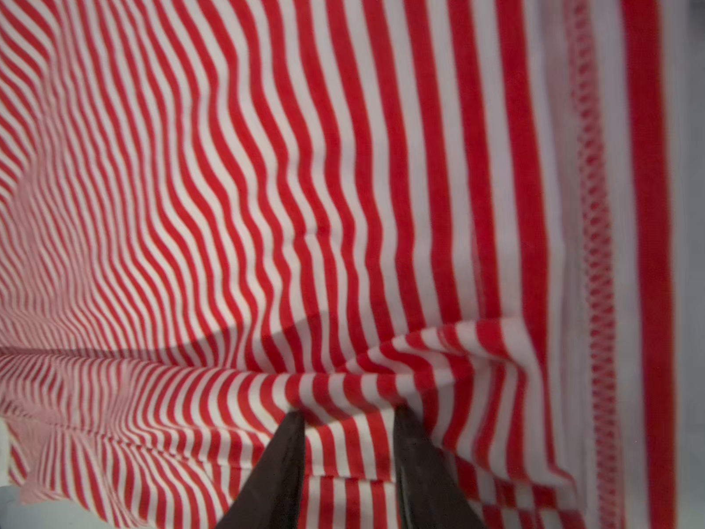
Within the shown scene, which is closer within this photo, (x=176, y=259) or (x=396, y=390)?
(x=396, y=390)

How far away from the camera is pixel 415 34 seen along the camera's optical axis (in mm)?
69

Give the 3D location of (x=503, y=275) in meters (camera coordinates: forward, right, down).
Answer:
(0.082, 0.041, 0.003)

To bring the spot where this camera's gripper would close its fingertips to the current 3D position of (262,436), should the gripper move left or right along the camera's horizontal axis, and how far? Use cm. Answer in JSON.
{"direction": "left", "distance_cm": 3.3}

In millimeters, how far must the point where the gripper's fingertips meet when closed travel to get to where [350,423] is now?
9

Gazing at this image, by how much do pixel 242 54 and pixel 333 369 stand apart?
0.10 m

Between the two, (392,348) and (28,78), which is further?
(28,78)

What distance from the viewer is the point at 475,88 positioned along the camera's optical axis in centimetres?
6.9

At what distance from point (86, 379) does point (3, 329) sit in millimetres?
100

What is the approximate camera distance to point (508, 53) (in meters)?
0.06

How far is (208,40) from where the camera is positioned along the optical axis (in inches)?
3.64

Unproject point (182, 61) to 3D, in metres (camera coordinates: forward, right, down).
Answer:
(0.100, -0.059, -0.066)

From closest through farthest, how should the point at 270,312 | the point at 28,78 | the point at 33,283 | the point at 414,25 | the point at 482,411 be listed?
the point at 414,25, the point at 482,411, the point at 270,312, the point at 28,78, the point at 33,283

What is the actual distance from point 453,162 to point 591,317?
0.05 metres

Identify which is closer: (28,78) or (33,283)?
(28,78)

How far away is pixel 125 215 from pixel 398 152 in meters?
0.12

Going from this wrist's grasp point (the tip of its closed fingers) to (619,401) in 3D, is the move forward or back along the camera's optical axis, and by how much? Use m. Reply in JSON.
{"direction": "back", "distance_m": 0.017}

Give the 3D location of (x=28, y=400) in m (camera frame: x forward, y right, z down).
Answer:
(0.206, -0.227, 0.089)

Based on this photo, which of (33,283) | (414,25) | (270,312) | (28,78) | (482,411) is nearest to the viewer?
(414,25)

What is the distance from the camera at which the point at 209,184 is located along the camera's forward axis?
0.11 metres

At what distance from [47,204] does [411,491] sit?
0.21 m

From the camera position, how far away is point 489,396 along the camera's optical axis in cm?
8.9

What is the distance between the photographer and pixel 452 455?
92 mm

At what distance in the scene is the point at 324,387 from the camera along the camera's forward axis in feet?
0.34

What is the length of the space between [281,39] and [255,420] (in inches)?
4.85

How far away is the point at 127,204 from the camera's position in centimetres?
12.8

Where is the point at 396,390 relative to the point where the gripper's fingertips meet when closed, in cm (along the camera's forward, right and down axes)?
(-0.1, 1.7, -1.1)
